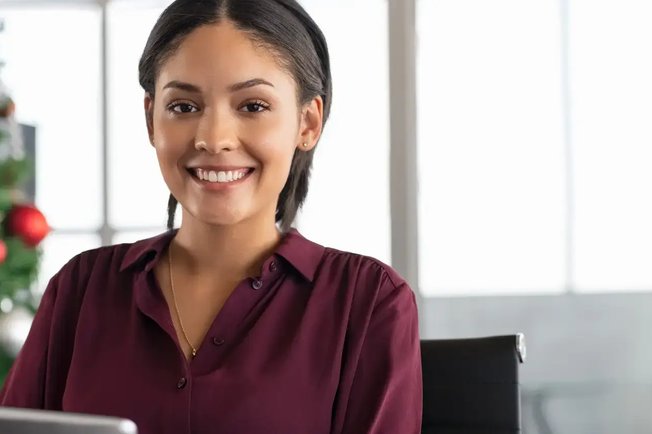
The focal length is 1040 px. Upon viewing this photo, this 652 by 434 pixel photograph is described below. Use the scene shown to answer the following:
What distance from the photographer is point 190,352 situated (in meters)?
1.37

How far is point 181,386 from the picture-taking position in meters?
1.30

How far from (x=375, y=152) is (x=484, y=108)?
1.37 ft

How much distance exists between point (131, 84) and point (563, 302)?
1862mm

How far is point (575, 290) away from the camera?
3539mm

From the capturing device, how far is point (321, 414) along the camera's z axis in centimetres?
129

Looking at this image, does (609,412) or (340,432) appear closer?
(340,432)

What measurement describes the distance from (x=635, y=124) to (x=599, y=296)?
586 mm

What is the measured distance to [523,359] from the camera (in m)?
1.40

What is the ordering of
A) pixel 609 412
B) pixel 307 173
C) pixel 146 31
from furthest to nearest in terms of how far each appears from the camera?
pixel 146 31, pixel 609 412, pixel 307 173

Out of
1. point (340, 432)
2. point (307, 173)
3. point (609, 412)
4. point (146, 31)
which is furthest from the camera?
point (146, 31)

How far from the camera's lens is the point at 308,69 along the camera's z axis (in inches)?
57.0

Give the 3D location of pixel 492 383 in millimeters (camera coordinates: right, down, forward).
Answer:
(219, 219, 1364)

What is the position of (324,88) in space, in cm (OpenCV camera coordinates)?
(0, -19, 152)

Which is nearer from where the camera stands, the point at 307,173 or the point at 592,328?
the point at 307,173

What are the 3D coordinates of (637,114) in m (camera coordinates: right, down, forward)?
(1.04, -0.34, 3.50)

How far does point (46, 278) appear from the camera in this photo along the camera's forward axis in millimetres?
4023

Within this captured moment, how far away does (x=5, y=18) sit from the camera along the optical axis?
418 centimetres

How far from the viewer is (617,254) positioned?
351 cm

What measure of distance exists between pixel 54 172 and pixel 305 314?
297 centimetres

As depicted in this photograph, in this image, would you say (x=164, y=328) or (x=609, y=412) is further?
(x=609, y=412)

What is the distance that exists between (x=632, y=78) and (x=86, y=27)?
6.90 feet

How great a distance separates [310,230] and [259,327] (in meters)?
2.51
